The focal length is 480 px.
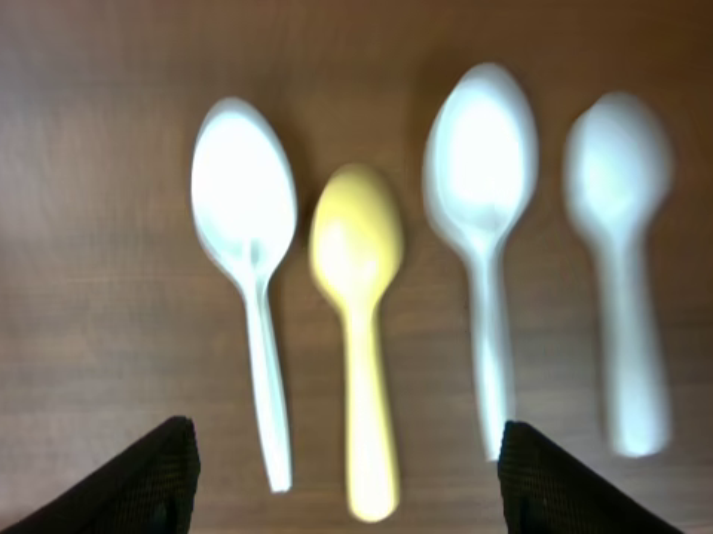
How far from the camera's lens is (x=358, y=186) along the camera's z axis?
17.8cm

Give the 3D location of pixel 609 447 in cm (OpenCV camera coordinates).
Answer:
(11.8, 8.4, 22.6)

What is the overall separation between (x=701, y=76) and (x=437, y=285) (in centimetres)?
12.8

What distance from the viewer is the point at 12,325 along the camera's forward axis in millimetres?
191

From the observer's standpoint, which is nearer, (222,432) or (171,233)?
(171,233)

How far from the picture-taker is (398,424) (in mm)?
215

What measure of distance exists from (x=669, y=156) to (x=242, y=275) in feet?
0.570

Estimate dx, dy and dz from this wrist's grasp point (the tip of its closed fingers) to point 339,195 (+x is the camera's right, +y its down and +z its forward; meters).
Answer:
(-0.004, -0.061, 0.082)

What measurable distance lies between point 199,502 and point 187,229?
0.127m

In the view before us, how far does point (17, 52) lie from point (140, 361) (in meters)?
0.123

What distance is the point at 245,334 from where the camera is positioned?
0.199 metres

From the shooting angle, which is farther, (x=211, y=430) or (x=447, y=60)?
(x=211, y=430)

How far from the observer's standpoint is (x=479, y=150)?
0.172 m

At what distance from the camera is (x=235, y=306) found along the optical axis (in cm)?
19.5

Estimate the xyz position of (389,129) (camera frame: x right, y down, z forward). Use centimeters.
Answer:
(1.3, -5.2, 18.1)

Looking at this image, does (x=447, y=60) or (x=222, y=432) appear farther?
(x=222, y=432)

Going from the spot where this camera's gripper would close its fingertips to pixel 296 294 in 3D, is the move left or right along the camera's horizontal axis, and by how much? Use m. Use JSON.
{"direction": "left", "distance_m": 0.022}

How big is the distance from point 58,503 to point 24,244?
0.516ft

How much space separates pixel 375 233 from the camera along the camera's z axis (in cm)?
17.8

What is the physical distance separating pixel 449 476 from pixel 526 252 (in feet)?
0.360

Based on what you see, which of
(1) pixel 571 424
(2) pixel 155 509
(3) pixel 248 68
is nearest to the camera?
(2) pixel 155 509

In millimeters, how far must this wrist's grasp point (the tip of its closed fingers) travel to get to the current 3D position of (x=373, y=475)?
135

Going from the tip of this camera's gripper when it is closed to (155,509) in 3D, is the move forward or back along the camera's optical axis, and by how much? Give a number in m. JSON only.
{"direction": "back", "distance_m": 0.020}

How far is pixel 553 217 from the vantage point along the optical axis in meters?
0.194

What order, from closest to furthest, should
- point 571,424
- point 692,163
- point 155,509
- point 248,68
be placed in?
1. point 155,509
2. point 248,68
3. point 692,163
4. point 571,424

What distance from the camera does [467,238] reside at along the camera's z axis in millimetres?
185

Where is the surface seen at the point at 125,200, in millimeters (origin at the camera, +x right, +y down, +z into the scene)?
(-88, -25, 181)
